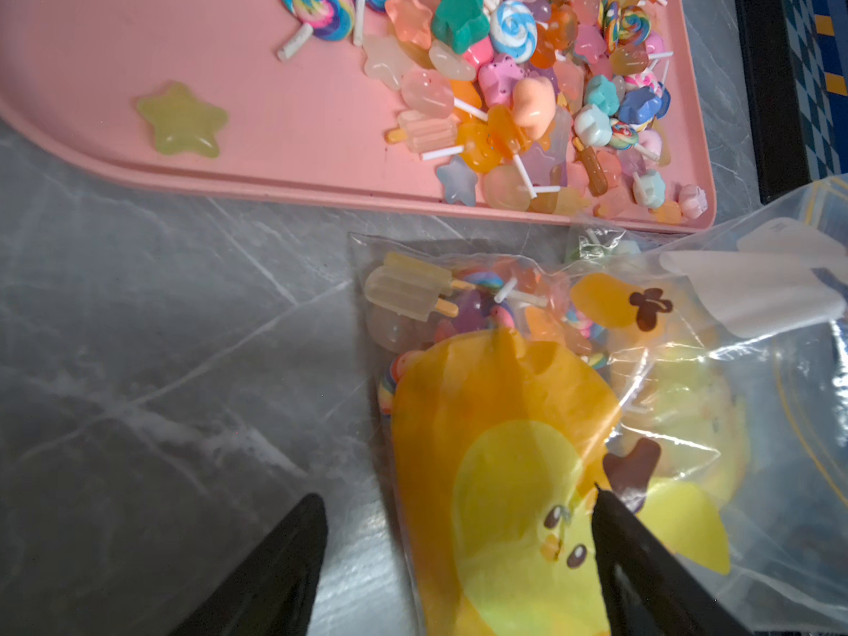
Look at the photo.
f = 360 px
**Question:** sideways offset the ziploc bag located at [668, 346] vs gripper
A. 70 millimeters to the left B. 70 millimeters to the right
**Answer:** B

**Question:** Give the up/down error between the gripper's forward axis and the pink tray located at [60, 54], measured in the wrist camera view.
A. 100 millimeters down B. 100 millimeters up
**Answer:** B

**Question:** fingertips to the ziploc bag, forward component along the gripper's axis only?
A. 88 millimeters B. 41 millimeters C. 60 millimeters
**Answer:** B

**Question:** Along the approach axis only, how far from the fingertips to the pink tray?
A. 23 millimeters B. 49 millimeters C. 104 millimeters D. 222 millimeters
**Answer:** B

